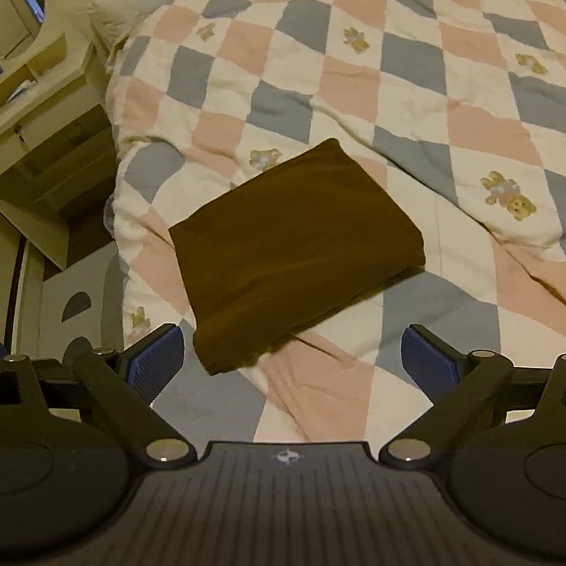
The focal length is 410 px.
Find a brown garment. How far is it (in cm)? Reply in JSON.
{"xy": [312, 234], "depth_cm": 46.3}
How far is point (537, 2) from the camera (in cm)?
68.9
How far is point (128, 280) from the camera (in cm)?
54.9
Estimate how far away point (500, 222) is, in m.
0.430
